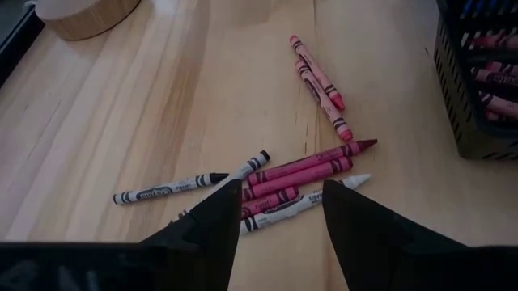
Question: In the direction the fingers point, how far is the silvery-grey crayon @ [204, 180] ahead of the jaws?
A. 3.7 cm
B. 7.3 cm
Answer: B

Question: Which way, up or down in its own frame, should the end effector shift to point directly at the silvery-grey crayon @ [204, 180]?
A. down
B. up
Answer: A

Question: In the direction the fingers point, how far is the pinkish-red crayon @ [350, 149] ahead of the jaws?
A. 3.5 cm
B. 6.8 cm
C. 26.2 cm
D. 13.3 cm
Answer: B

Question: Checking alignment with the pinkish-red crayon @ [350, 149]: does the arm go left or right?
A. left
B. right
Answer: B

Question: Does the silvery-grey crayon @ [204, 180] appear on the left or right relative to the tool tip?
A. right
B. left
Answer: B

